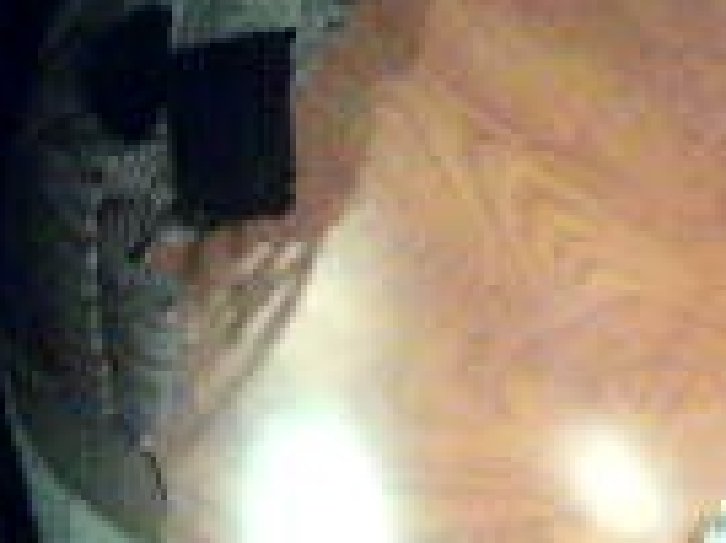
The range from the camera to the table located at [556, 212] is 21.3cm.
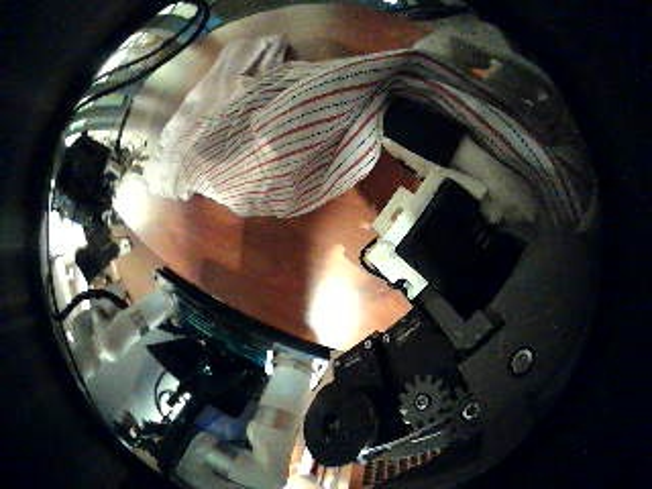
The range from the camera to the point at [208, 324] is 33.3cm.
